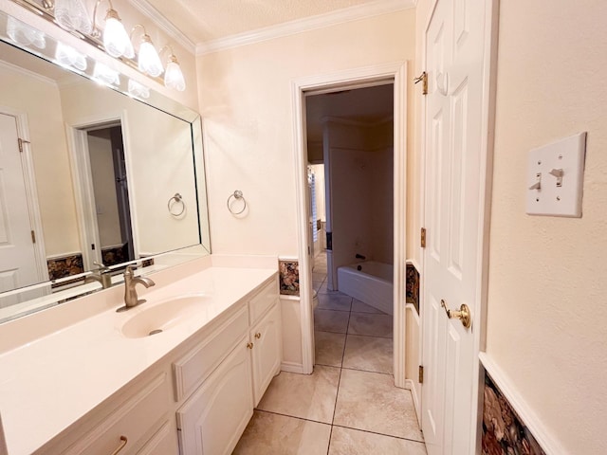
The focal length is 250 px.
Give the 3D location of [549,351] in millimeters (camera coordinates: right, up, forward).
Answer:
(415, -209, 418)

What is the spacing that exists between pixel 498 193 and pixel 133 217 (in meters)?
1.64

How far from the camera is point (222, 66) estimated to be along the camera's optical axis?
5.77ft

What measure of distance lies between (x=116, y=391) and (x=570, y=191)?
105 centimetres

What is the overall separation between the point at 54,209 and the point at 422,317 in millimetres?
1782

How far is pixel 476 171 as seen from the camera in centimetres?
66

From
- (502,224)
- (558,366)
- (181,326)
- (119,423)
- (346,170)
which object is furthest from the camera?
(346,170)

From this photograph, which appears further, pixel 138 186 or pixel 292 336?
pixel 292 336

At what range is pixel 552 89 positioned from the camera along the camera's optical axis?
402 millimetres

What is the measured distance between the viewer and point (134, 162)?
141cm

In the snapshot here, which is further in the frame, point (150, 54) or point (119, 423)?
point (150, 54)

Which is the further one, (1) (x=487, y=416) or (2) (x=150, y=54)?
(2) (x=150, y=54)

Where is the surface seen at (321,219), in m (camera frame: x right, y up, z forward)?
(0.47, 0.21, 6.35)

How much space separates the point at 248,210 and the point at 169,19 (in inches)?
49.3

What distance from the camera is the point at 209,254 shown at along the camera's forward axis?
1900 millimetres

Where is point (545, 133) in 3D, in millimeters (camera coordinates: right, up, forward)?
(410, 160, 420)

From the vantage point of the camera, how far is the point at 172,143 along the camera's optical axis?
1.66 metres

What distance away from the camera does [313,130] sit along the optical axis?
3.63 m

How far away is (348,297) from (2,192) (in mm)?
3087

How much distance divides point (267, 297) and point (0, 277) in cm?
116

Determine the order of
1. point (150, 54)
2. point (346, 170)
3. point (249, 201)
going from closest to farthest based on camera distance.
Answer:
point (150, 54)
point (249, 201)
point (346, 170)

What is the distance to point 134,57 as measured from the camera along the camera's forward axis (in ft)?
4.35

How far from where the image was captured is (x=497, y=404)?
0.59 m
